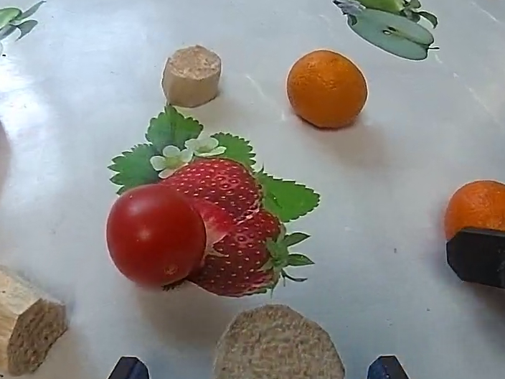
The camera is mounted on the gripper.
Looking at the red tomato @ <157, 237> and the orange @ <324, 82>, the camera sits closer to the red tomato.
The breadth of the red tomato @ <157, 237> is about 3.0 cm.
